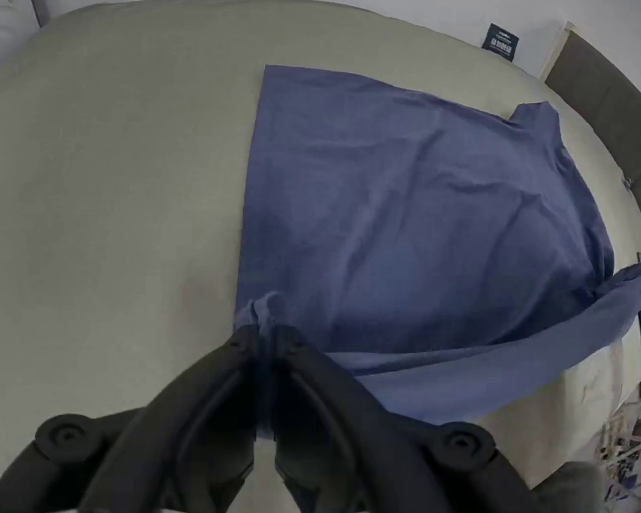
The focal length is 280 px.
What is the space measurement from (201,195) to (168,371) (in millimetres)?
146

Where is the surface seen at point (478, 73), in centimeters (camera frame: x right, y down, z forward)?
(44.2, -44.7, 54.3)

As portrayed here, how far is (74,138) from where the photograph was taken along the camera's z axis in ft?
0.679

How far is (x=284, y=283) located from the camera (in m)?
0.199

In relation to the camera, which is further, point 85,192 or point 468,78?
point 468,78

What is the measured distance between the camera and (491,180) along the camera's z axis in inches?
11.85

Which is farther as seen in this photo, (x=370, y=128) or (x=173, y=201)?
(x=370, y=128)

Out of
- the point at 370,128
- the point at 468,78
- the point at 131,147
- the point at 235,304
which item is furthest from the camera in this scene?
the point at 468,78

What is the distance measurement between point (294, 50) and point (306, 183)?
0.313 metres

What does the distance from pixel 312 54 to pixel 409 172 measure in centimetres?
29.3

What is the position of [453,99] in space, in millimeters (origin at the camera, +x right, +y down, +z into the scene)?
(254, -268, 410)

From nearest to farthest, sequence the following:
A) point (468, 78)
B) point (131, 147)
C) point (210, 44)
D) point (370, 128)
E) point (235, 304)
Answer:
point (235, 304)
point (131, 147)
point (370, 128)
point (210, 44)
point (468, 78)

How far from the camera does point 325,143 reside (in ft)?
0.887

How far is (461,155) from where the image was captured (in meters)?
0.308

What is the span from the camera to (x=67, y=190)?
18.2cm

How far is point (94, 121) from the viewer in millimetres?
223

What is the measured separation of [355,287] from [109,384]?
0.632ft

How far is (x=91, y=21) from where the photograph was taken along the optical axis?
0.374 meters

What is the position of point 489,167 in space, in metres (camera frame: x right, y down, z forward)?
(0.230, -0.106, 0.313)

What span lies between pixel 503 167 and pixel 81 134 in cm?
55.1

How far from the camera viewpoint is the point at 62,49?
0.289 metres

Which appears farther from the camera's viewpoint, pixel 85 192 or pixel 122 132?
pixel 122 132

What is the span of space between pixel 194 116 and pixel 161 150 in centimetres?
6.3
